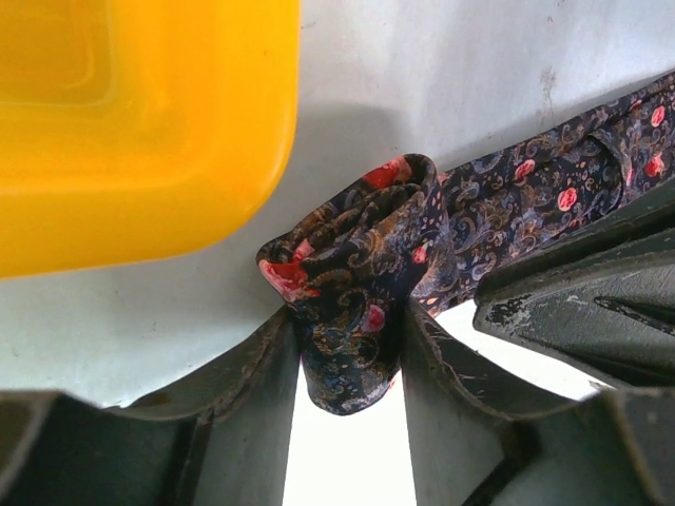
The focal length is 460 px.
Does the cloth located at 418,229 lie closer than 0.1 metres to the tips of the claw? Answer: Yes
Find: distance between gripper tips and the yellow tray located at 97,111. No need to be exact. Answer: It measures 0.09 metres.
